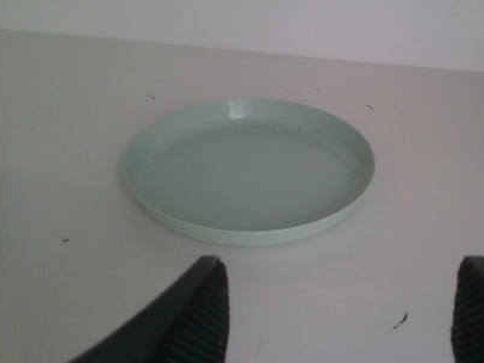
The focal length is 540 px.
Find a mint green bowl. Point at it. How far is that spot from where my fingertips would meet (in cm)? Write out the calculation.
Where the fingertips would meet: pixel (342, 296), depth ≈ 11.9 cm
Mint green bowl: pixel (249, 170), depth ≈ 41.7 cm
Ahead = object depth - fingertip depth = 41.7 - 11.9 = 29.8 cm
Right of the fingertips ≈ -5.4 cm
Down from the fingertips ≈ -1.7 cm
Distance = √(ahead² + right² + down²) = √(29.8² + (-5.4)² + (-1.7)²) = 30.3 cm
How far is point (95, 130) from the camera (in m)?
0.457
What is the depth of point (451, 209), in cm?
38.9
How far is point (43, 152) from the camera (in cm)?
42.5
